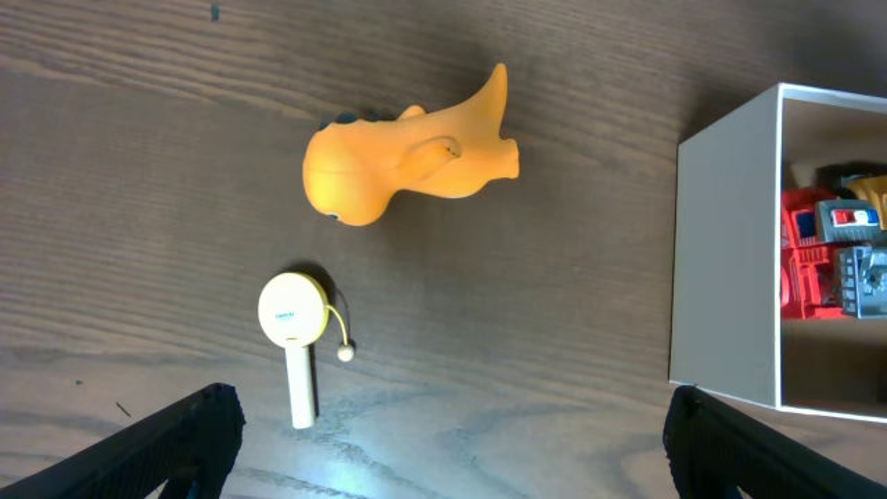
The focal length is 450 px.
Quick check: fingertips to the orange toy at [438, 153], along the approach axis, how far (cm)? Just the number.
18.8
